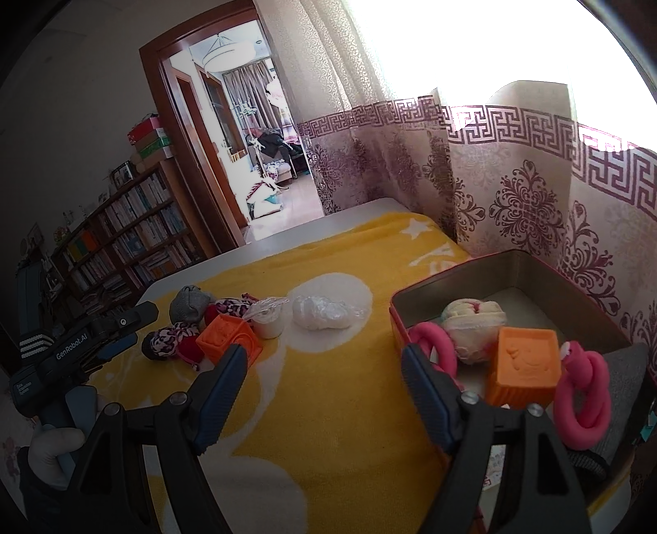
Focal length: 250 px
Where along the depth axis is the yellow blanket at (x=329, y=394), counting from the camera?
22.7 centimeters
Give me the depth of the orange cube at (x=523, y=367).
12.6 centimeters
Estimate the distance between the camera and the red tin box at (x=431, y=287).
23.6 centimeters
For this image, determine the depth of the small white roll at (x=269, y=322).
29.5 centimeters
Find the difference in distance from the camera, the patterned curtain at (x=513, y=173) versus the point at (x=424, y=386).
15.9 centimeters
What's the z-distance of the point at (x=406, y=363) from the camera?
10.3 centimeters
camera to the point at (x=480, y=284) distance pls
24.4 centimeters
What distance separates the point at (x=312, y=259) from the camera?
46.3 centimeters
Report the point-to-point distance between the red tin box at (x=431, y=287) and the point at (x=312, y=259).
26.4 centimeters
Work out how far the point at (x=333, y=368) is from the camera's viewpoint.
25.3 centimeters
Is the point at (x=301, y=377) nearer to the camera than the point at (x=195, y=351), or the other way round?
the point at (x=301, y=377)
